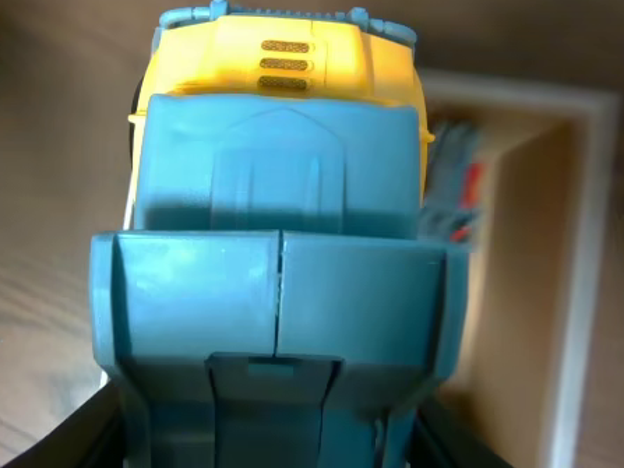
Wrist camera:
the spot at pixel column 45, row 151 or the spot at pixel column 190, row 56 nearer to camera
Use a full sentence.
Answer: Measured from the camera, the closer of the spot at pixel column 45, row 151 and the spot at pixel column 190, row 56 is the spot at pixel column 190, row 56.
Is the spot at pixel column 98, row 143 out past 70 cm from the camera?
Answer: no
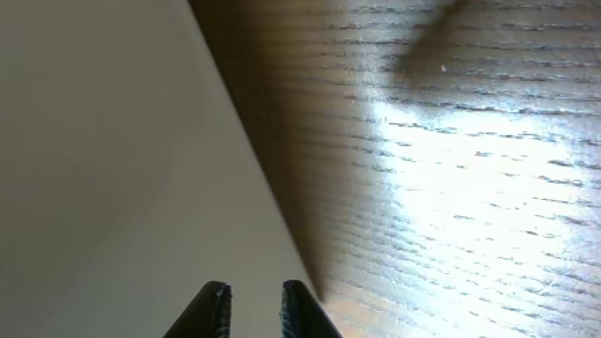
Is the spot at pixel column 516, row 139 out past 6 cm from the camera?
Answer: yes
